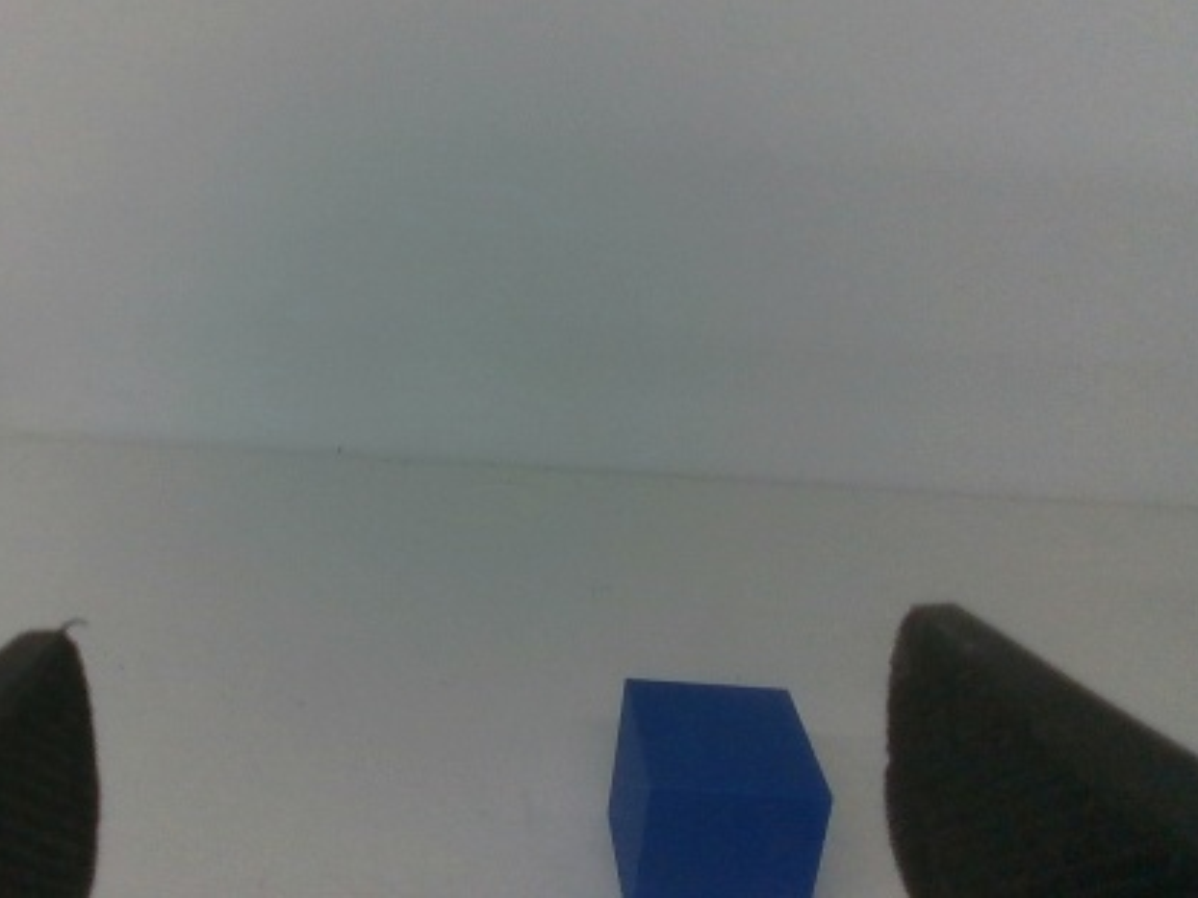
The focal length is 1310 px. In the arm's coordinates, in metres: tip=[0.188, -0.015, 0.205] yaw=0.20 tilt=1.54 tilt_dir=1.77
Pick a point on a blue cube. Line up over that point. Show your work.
Blue cube: pixel (720, 801)
Where the gripper would land: below the picture
Gap right in the picture ≈ 0.086 m
Gap up in the picture ≈ 0.183 m
Picture right, in the arm's axes = (cos(yaw), sin(yaw)) = (cos(0.20), sin(0.20)) = (0.980, 0.199)
Picture up, in the arm's axes = (-sin(yaw), cos(yaw)) = (-0.199, 0.980)
Move = gap right · picture right + gap up · picture up = 0.086 · (0.980, 0.199) + 0.183 · (-0.199, 0.980) = (0.048, 0.196) m
Goal = tip + move = (0.188, -0.015) + (0.048, 0.196) = (0.236, 0.181) m
Length of the move = √(0.048² + 0.196²) = 0.202 m
Lined up already (within 0.02 m)? 0.202 ≥ 0.02, so no
